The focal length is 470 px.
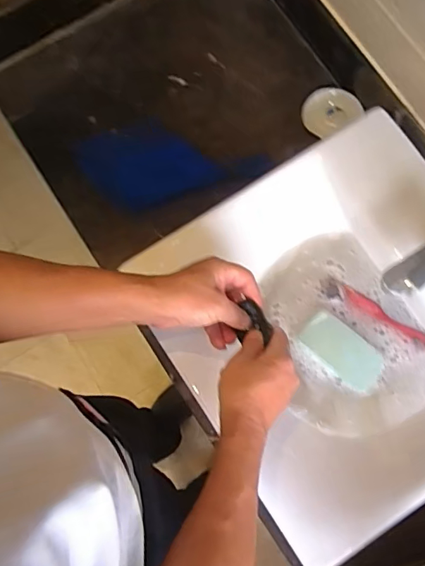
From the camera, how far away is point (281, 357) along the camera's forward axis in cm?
50.0

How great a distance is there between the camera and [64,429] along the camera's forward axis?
379 millimetres

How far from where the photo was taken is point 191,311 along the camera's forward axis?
51.6 centimetres

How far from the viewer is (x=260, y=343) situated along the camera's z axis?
0.527 meters

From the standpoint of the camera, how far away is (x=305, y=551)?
0.504 metres

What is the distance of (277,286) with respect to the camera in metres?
0.665

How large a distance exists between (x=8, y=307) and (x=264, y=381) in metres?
0.241

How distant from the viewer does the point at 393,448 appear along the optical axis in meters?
0.538

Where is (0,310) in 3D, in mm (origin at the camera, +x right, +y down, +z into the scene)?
(-173, 32, 463)

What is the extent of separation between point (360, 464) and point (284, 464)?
0.096 meters

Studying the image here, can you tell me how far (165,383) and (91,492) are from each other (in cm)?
106.7

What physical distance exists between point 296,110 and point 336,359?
0.443 metres

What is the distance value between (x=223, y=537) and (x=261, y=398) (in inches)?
5.48

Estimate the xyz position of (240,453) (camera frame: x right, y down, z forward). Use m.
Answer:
(0.032, 0.165, 0.436)

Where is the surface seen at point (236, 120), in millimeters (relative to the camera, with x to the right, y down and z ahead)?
(58, -264, 858)

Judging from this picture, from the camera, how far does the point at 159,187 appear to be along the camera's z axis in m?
0.810

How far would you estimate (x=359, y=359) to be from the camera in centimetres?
59.5

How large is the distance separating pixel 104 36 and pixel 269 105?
12.39 inches
